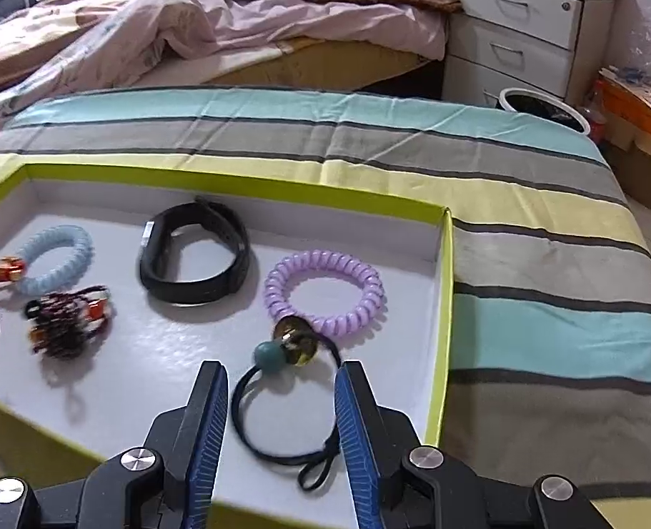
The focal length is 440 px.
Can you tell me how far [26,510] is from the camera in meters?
0.055

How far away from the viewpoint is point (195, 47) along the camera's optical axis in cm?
77.9

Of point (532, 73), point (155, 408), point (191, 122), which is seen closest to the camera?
point (155, 408)

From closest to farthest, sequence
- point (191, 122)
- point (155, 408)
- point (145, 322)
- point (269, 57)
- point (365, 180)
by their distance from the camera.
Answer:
point (155, 408) → point (145, 322) → point (365, 180) → point (191, 122) → point (269, 57)

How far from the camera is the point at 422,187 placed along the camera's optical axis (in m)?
0.272

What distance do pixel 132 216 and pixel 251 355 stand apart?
0.126m

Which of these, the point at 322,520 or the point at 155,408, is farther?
the point at 155,408

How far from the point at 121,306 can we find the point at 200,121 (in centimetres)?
19.5

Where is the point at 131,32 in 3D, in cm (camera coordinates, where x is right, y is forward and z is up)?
(-32.5, 63.2, 40.5)

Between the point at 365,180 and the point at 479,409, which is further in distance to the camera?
the point at 365,180

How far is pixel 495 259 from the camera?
0.225m

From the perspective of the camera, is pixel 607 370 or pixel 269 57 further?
pixel 269 57

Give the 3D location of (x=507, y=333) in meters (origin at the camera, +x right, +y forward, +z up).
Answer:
(0.085, 0.191, -0.031)

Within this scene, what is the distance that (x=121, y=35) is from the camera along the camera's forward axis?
0.619m

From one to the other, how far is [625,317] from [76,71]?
0.764 meters

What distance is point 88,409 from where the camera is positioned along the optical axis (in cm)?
15.8

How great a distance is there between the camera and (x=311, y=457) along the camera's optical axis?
0.146 m

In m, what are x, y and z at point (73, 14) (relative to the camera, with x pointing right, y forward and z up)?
(-0.764, 1.045, 0.792)

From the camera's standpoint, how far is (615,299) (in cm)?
20.3

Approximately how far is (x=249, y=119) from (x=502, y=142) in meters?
0.202

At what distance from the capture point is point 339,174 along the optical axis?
279 mm

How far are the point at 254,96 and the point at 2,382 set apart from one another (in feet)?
0.984

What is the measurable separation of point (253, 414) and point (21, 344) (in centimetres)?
12.5
